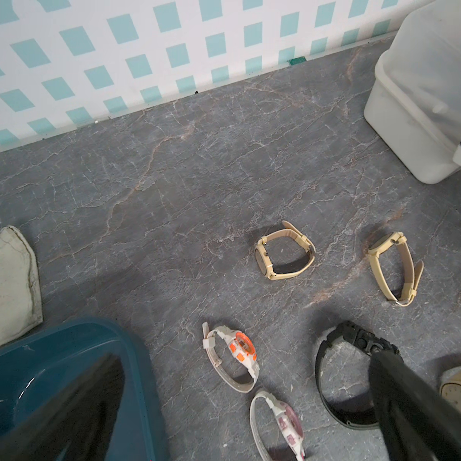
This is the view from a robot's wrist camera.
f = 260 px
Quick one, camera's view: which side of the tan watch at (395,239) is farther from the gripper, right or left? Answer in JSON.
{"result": "right"}

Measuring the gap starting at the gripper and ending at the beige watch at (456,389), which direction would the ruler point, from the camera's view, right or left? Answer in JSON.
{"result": "right"}

